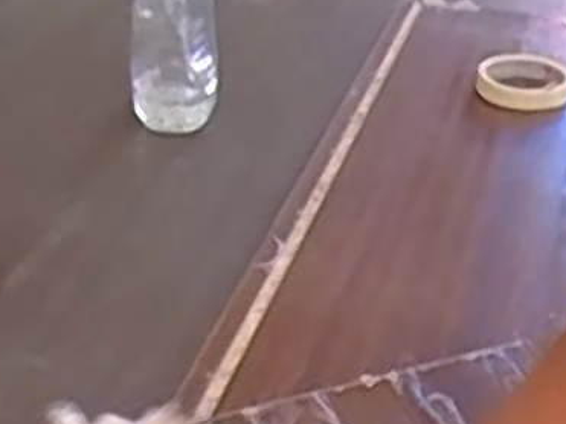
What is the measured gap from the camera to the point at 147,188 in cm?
99.0

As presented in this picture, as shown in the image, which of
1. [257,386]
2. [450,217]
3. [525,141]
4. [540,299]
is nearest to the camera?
[257,386]

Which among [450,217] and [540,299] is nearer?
[540,299]

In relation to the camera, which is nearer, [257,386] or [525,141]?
[257,386]

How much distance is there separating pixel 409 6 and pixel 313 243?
0.53 m

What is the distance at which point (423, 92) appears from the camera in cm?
111.4

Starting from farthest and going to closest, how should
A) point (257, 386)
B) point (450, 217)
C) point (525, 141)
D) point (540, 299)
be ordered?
point (525, 141) > point (450, 217) > point (540, 299) > point (257, 386)

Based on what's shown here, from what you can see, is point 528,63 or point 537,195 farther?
point 528,63

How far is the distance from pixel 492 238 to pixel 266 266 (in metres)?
0.19

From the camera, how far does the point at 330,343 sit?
76.2 centimetres

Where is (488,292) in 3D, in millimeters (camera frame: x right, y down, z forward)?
(151, 58, 827)

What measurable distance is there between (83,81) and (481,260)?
0.44 meters

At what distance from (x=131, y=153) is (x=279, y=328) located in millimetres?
316

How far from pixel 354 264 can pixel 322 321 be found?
0.08 meters

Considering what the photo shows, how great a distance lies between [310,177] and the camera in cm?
95.3

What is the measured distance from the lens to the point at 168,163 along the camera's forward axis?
40.51 inches

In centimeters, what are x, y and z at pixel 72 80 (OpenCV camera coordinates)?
(-20.6, -12.9, 107.6)

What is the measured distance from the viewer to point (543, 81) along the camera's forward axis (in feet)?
3.60

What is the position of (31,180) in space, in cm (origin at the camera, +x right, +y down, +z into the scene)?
(-21.0, -2.6, 92.2)

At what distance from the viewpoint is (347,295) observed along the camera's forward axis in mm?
810

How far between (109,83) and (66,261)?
0.916 ft

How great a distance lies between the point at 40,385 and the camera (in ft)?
2.49

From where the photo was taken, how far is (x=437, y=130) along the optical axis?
41.36 inches
